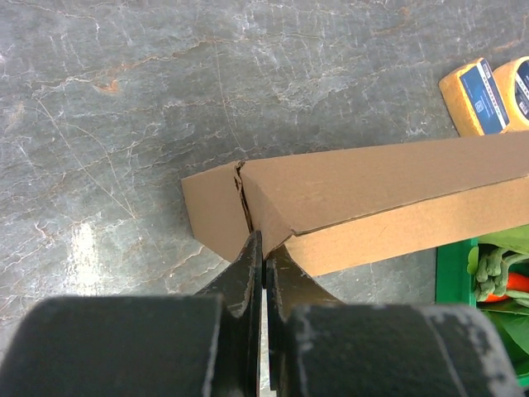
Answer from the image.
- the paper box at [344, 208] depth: 6.1 inches
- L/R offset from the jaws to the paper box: right: 1.5 inches
